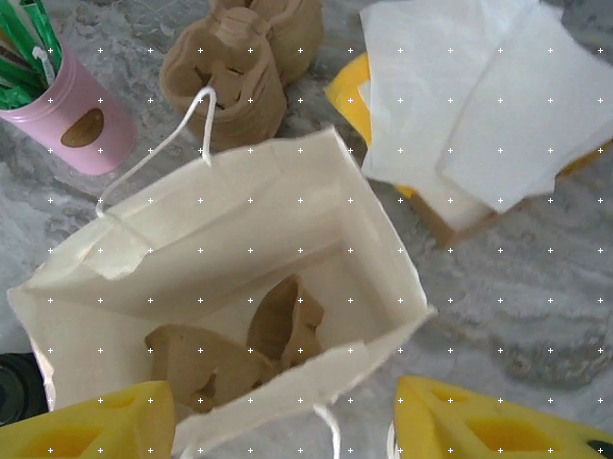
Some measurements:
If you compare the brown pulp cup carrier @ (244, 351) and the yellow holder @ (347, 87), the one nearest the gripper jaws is the brown pulp cup carrier.
